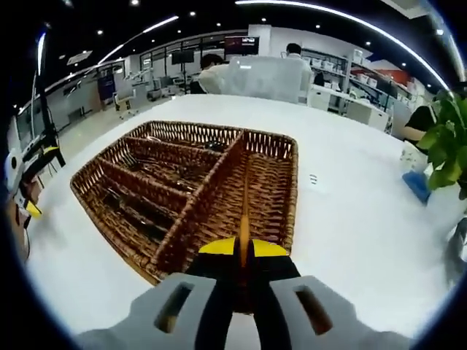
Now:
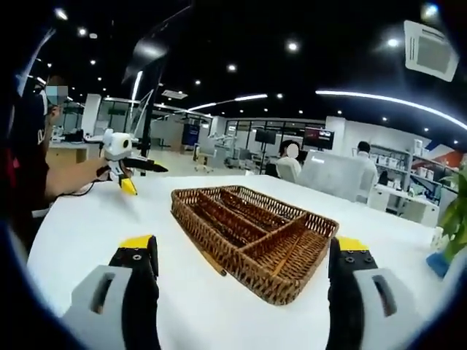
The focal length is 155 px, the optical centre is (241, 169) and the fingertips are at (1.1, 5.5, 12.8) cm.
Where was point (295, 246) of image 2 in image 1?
[246, 190]
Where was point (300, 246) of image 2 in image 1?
[250, 187]
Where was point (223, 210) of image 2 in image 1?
[126, 176]
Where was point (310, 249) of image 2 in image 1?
[265, 189]
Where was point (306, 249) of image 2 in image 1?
[260, 191]
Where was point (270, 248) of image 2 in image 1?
[203, 211]
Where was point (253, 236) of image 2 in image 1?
[173, 203]
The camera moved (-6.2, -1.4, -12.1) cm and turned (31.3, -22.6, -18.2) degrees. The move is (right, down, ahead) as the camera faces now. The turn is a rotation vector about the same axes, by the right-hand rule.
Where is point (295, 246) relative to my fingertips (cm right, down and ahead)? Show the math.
Same point in image 1: (246, 190)
Lens distortion: too large to triangulate
Depth ≈ 27.4 cm
Right of the camera ≈ 10.9 cm
Down from the camera ≈ 15.7 cm
From the fingertips = (right, down, depth) − fingertips = (10.9, 15.7, 27.4) − (1.1, 5.5, 12.8) = (9.8, 10.2, 14.6) cm
Between the fingers? no
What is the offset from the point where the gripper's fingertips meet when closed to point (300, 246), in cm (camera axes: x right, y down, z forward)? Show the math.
Same point in image 1: (250, 187)
Lens distortion: too large to triangulate
Depth ≈ 27.8 cm
Right of the camera ≈ 12.4 cm
Down from the camera ≈ 15.9 cm
From the fingertips = (right, down, depth) − fingertips = (12.4, 15.9, 27.8) − (1.1, 5.5, 12.8) = (11.3, 10.4, 15.0) cm
Between the fingers? no
